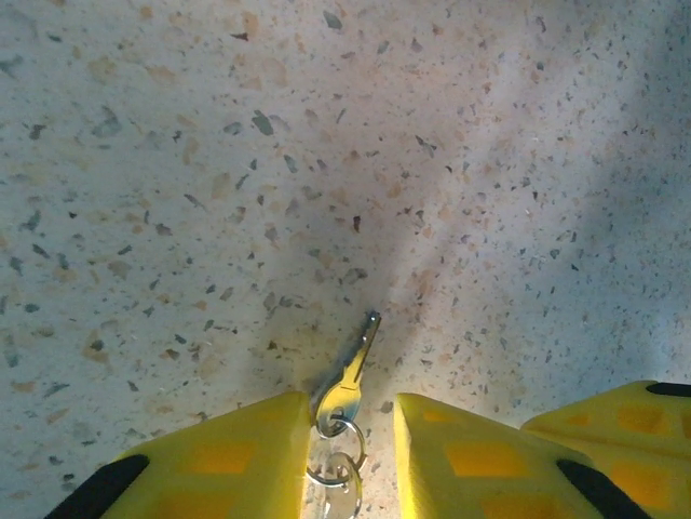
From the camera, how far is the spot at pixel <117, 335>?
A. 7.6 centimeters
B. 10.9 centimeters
A
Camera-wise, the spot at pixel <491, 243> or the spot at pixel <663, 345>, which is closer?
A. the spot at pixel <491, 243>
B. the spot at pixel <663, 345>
A
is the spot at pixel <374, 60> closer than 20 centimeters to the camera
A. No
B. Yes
B
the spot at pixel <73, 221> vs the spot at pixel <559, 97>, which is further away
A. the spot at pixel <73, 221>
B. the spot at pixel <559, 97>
B
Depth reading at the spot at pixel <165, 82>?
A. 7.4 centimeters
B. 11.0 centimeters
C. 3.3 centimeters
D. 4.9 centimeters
A
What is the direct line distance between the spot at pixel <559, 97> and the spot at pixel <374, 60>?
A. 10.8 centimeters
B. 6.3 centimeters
B
